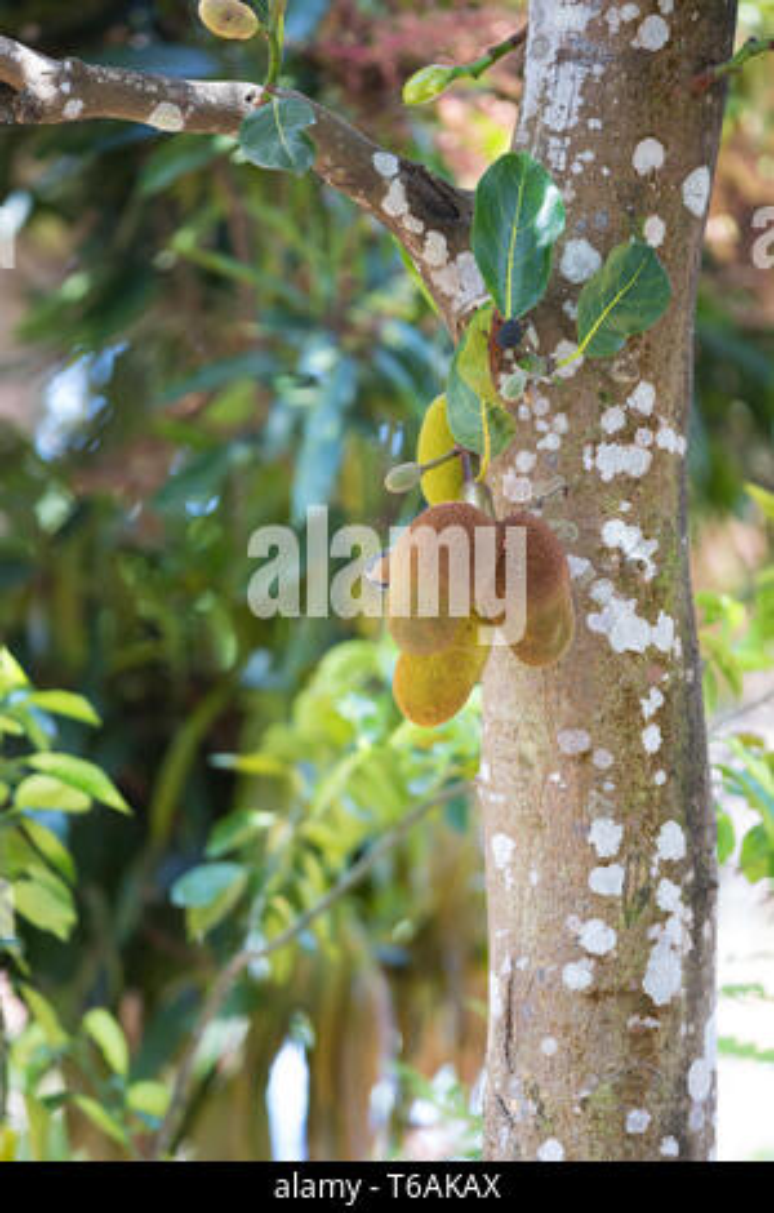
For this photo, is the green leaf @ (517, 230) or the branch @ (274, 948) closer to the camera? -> Pretty sure it's the green leaf.
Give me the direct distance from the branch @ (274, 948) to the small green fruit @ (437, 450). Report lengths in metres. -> approx 0.94 m
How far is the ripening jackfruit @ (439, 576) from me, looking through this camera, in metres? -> Estimated at 1.36 m.
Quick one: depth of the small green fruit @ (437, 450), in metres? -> Somewhere near 1.55 m.
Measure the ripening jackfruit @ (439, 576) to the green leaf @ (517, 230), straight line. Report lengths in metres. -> Close to 0.26 m.
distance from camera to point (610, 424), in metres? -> Approximately 1.51 m.
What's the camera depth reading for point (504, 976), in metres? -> I'd estimate 1.53 m.
